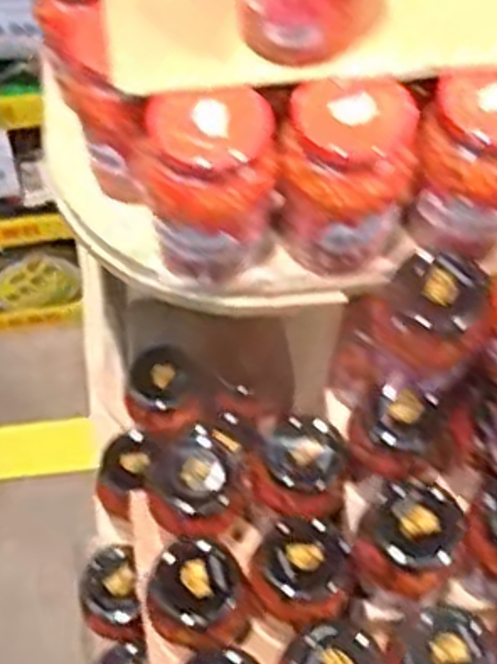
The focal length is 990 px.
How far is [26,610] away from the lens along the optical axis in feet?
5.20

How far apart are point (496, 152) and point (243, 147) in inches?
5.88

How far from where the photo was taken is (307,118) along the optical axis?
570 millimetres

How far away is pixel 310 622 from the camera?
645 mm

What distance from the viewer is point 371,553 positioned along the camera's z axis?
64.8cm

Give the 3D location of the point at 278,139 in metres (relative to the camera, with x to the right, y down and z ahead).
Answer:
(0.018, -0.115, 0.593)

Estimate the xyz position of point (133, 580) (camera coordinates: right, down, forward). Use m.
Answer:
(-0.088, 0.189, 0.748)

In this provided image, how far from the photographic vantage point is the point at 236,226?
601mm

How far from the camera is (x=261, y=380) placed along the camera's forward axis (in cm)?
85.0

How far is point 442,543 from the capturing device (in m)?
0.63

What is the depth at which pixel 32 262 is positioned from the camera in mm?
1683

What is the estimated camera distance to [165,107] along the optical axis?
56.2 cm

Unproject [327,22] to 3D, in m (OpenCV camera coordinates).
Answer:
(0.045, -0.176, 0.567)
